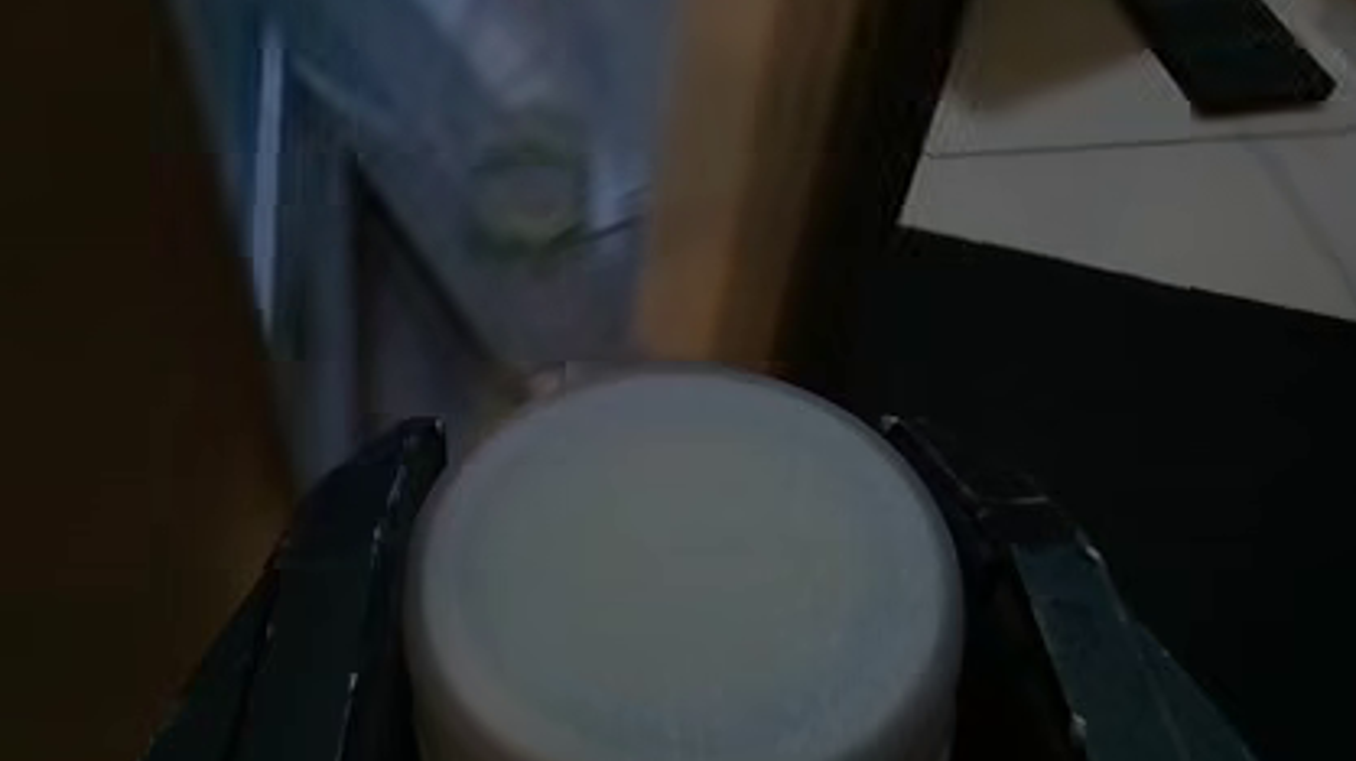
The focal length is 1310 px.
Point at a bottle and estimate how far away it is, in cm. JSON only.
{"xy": [684, 593], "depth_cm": 7.9}
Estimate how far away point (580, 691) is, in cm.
7.5
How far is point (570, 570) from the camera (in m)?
0.081
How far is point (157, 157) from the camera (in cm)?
40.3
